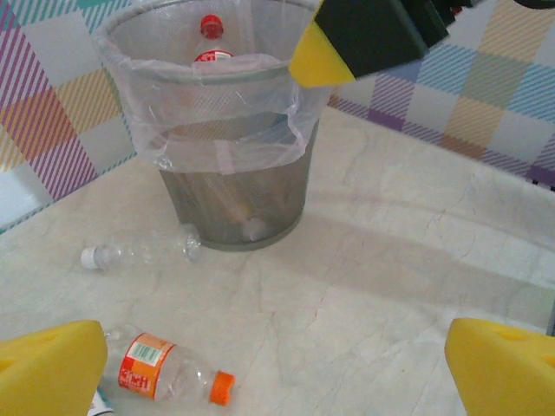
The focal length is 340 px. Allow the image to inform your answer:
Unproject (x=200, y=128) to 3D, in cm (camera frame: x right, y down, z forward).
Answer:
(-6.9, -7.8, 32.8)

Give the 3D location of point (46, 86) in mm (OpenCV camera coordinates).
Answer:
(-345, -188, 514)

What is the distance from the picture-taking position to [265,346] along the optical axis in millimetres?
408

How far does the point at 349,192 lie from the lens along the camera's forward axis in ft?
1.937

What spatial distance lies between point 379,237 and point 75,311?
43.9 cm

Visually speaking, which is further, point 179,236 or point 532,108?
point 532,108

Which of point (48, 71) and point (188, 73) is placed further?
point (48, 71)

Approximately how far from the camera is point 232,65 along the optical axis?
0.942ft

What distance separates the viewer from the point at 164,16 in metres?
0.451

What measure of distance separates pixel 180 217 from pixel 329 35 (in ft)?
1.277

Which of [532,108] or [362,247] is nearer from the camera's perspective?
[362,247]

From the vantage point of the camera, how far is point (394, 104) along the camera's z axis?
0.767 metres

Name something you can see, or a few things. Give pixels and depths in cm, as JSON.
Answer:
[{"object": "orange-cap bottle", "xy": [169, 377], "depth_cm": 33.8}, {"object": "red-capped bottle", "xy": [212, 54], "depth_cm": 42.0}, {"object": "bench", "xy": [390, 261], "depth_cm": 49.0}, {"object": "round grey bin", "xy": [235, 199], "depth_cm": 42.4}]

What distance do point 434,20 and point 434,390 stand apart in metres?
0.375

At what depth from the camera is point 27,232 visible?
0.536 m

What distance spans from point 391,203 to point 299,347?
292mm

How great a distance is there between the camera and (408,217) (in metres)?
0.549

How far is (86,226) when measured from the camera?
54.4 centimetres
